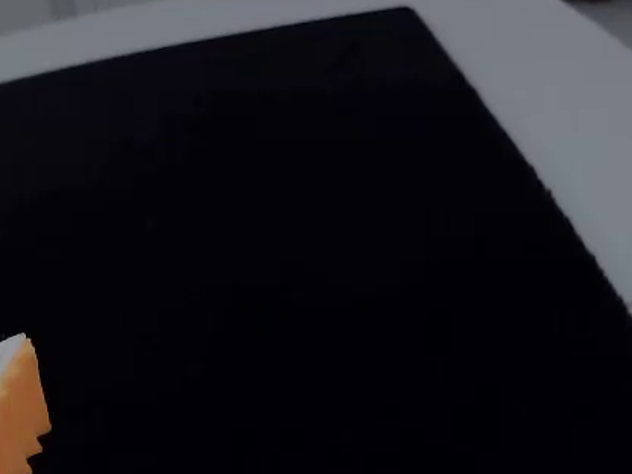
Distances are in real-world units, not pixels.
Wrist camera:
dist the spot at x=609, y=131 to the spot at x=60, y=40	67.8 cm
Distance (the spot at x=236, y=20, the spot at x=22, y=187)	39.5 cm
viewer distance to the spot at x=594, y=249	46.7 cm
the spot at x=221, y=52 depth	80.2 cm
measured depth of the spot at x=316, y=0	95.0 cm
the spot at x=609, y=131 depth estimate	59.2 cm
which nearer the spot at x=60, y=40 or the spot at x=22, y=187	the spot at x=22, y=187
